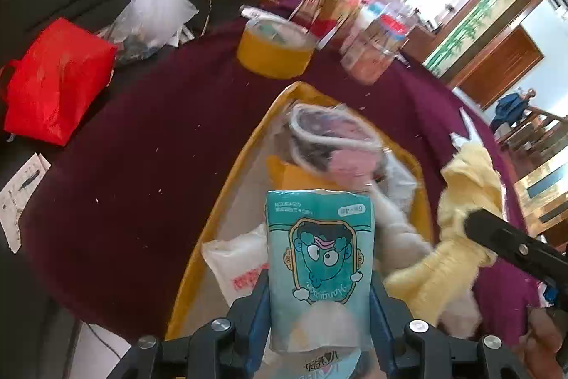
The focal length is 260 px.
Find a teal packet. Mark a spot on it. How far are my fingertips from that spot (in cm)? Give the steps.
Where the fingertips would meet: pixel (317, 274), depth ≈ 13.1 cm
Teal packet: pixel (318, 233), depth ≈ 10.2 cm
Forward = object depth - fingertip depth = 10.2 - 13.1 = -2.9 cm
Right of the fingertips ≈ 0.0 cm
Down from the fingertips ≈ -2.5 cm
Straight-line distance = √(forward² + right² + down²) = √((-2.9)² + 0.0² + (-2.5)²) = 3.8 cm
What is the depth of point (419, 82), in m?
0.615
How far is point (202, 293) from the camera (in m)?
0.152
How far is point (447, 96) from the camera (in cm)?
69.0
